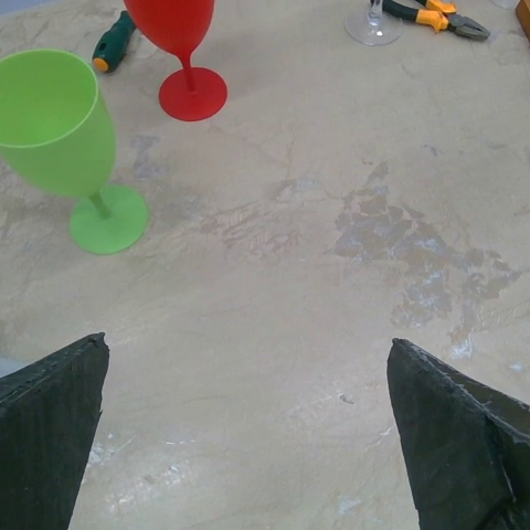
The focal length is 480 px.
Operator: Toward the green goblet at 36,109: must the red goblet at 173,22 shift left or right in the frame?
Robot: left
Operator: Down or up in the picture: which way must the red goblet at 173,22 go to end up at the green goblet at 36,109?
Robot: down
